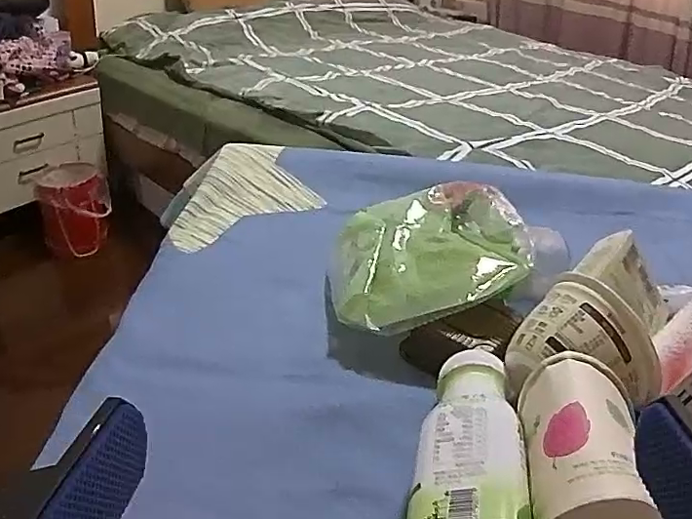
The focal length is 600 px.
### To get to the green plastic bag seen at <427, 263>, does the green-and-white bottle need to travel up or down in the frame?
up

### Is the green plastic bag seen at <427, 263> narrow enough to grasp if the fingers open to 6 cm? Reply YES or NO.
NO

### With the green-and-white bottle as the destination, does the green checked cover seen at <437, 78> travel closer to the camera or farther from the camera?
closer

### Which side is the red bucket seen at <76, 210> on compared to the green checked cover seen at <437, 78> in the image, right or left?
left

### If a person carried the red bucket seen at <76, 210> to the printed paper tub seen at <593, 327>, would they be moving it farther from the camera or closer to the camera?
closer

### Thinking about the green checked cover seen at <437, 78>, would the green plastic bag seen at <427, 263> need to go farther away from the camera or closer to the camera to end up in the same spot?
farther

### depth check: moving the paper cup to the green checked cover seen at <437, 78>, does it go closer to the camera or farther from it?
farther

